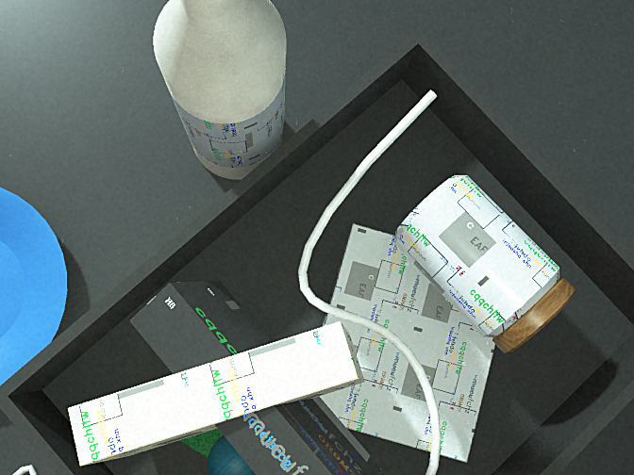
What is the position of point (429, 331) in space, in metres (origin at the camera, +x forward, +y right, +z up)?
(0.552, 0.086, -0.072)

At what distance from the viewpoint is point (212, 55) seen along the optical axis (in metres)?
0.38

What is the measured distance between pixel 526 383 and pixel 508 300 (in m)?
0.12

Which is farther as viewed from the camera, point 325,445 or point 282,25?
point 325,445

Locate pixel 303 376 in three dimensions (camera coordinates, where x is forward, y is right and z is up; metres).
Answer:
(0.438, -0.008, -0.085)

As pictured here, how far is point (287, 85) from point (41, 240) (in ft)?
0.77

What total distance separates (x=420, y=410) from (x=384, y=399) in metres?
0.03

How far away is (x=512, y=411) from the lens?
0.57m

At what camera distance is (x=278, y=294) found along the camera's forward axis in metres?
0.58

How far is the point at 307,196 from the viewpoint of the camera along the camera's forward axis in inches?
23.22

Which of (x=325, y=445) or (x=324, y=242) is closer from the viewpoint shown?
(x=325, y=445)

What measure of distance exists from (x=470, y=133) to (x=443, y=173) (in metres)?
0.04

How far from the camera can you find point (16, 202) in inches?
22.02

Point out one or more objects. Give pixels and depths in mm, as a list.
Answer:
- box (426, 330): 552 mm
- jar (483, 263): 494 mm

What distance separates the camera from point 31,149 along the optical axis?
586mm

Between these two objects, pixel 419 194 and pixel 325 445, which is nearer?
pixel 325 445

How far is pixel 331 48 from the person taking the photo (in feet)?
2.01

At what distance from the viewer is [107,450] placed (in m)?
0.44
